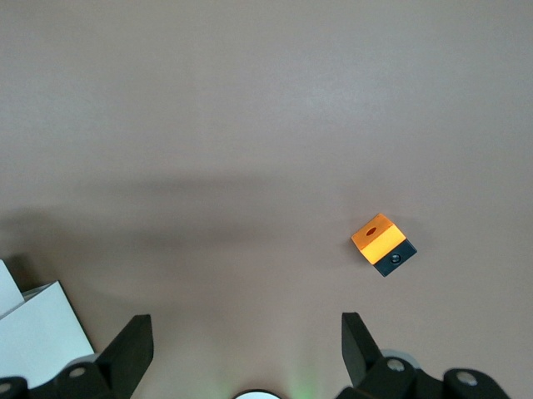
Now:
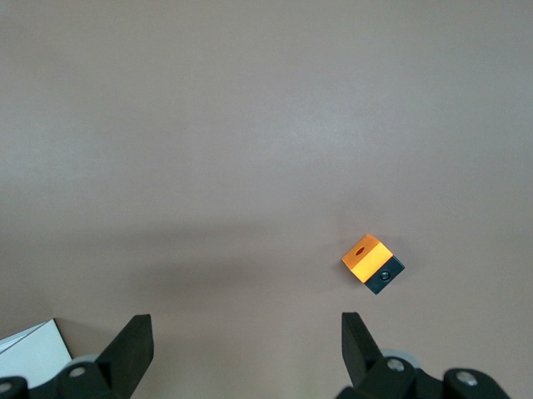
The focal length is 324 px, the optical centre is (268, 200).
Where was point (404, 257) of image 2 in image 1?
[416, 239]
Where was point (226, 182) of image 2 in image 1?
[234, 151]
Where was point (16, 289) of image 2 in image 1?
[20, 250]
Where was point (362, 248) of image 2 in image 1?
[374, 229]
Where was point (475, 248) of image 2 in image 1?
[492, 234]
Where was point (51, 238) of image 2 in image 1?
[53, 201]
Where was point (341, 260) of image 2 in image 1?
[350, 238]
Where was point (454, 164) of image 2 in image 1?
[481, 144]
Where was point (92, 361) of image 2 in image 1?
on the gripper
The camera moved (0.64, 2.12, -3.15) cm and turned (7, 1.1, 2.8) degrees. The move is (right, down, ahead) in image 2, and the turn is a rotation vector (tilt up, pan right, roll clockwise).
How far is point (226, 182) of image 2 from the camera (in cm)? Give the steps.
In image 1: (234, 151)
Lens distortion: small
Without the rotation = (234, 151) rotated by (-7, -1.1, -2.8) degrees = (227, 193)
Shift in y = 193 - 182 = 11 px
Pixels from centre = 193 - 200 = -7 px
Depth = (focal length · move down - pixels from centre · move ahead) / shift = (324 · 2.12 - (-7) · (-3.15)) / 11 = (686.88 - 22.05) / 11 = 664.83 / 11 = 60.4 cm
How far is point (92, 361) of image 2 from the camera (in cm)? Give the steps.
In image 1: it moves with the camera, so can't triangulate
Depth by eye ≈ 12.0 cm
